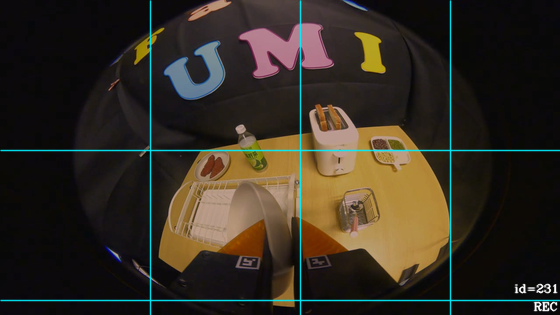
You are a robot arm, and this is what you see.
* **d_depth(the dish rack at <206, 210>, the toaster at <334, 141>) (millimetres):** 91
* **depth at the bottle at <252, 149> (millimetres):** 440
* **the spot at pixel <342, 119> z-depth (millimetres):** 399
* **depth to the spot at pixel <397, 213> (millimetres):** 287
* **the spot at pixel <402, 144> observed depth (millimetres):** 441
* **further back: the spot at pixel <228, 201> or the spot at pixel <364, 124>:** spot at pixel <364, 124>
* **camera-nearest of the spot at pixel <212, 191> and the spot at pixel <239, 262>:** spot at pixel <239, 262>
